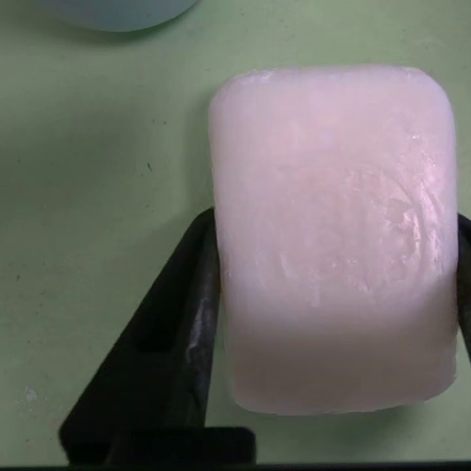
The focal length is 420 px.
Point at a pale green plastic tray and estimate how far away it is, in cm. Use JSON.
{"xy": [44, 112], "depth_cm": 12.4}
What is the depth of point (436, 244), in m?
0.10
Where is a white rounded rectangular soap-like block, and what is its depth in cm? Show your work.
Pixel: (334, 135)
Opposite edges: (328, 67), (347, 411)
Apparent size = √((347 − 328)² + (411 − 67)²) = 345 px
Physical size ≈ 8.6 cm
Distance from the camera = focal length × physical size ÷ apparent size = 420 × 8.6 ÷ 345 = 10.5 cm
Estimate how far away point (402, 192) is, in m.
0.10
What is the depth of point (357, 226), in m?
0.10
